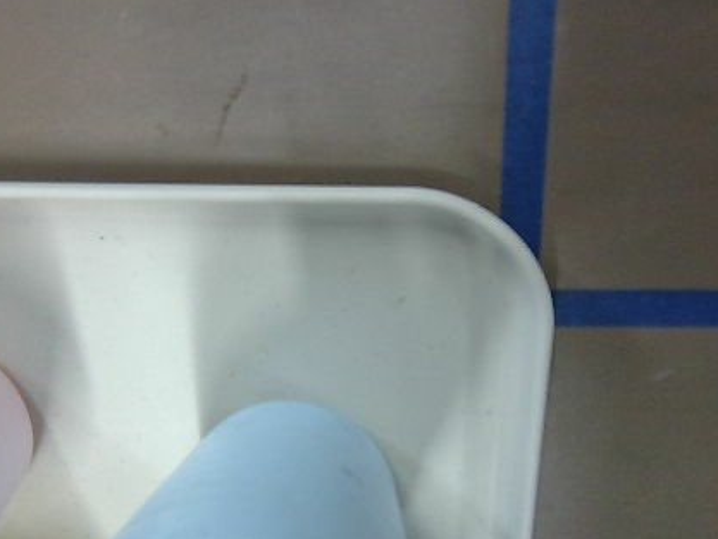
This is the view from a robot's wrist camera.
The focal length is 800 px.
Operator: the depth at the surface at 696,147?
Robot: 184 millimeters
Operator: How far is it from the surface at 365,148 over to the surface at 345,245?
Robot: 24 millimeters
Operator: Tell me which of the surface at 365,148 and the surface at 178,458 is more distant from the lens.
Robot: The surface at 178,458
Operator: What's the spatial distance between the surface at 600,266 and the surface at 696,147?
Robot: 34 millimeters
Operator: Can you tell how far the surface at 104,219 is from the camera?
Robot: 205 millimeters
